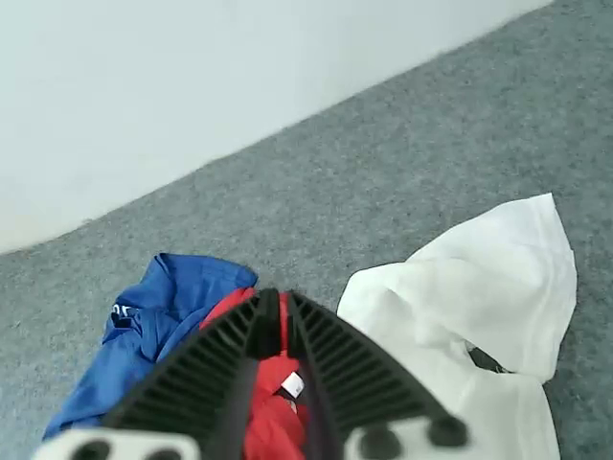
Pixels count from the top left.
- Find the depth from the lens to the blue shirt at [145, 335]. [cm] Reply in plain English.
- The distance between the lens and the blue shirt at [145, 335] is 40.5 cm.
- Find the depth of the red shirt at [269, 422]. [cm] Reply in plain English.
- The distance between the lens and the red shirt at [269, 422] is 32.7 cm.
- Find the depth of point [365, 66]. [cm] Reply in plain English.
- The distance between the lens and point [365, 66] is 52.3 cm.
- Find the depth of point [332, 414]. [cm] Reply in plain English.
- The distance between the lens and point [332, 414] is 8.5 cm.
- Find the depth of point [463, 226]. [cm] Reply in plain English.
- The distance between the lens and point [463, 226] is 38.9 cm.
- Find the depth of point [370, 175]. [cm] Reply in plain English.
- The distance between the lens and point [370, 175] is 47.5 cm.
